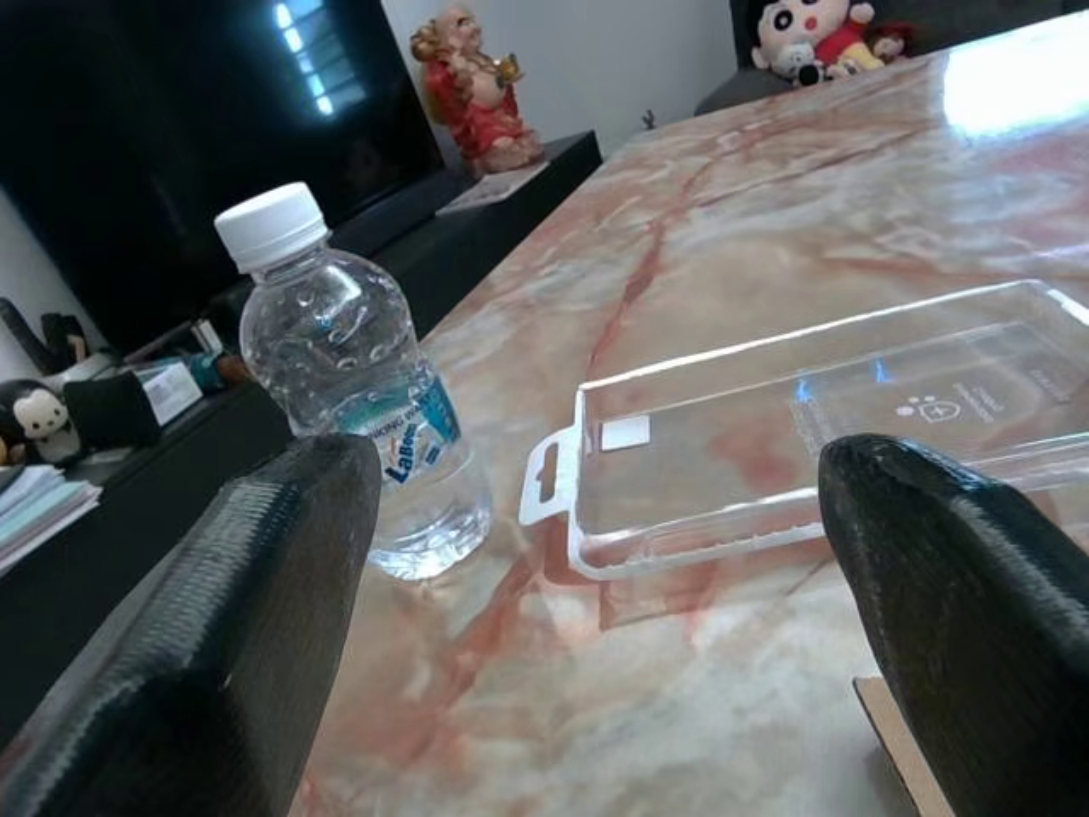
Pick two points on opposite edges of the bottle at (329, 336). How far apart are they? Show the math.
Physical size ≈ 13.0 cm
Opposite edges: (245, 203), (467, 554)
Size in the image = √((467 - 245)² + (554 - 203)²) = 415 px
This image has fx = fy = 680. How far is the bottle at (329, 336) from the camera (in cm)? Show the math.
Depth = focal length · physical size / size in the image = 680 · 13.0 / 415 = 21.3 cm
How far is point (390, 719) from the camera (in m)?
0.19
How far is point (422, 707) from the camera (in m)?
0.19
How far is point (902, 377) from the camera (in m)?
0.23
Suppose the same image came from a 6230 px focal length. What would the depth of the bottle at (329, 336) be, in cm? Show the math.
Depth = focal length · physical size / size in the image = 6230 · 13.0 / 415 = 195.2 cm
